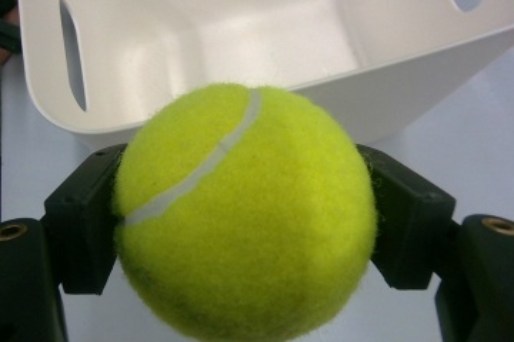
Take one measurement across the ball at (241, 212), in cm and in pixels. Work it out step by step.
True span ≈ 5.5 cm
Endpoints: (116, 212), (374, 212)
Span in the image = 374 - 116 = 258 px
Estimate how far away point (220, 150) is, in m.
0.053
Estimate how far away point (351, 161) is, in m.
0.064
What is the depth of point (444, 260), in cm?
6.9
